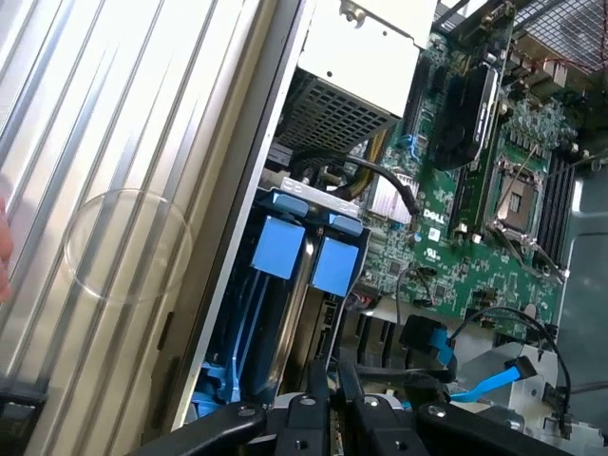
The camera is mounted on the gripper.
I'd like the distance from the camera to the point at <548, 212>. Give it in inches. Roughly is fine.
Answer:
17 inches from the camera.
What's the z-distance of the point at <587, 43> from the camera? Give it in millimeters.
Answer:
Maybe 379 millimeters.
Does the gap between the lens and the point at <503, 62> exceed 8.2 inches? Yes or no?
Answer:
Yes.
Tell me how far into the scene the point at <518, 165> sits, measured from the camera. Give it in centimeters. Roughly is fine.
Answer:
41 centimeters from the camera.
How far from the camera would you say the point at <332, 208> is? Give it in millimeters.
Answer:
Roughly 191 millimeters from the viewpoint.
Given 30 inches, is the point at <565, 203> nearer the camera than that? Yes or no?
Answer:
Yes.
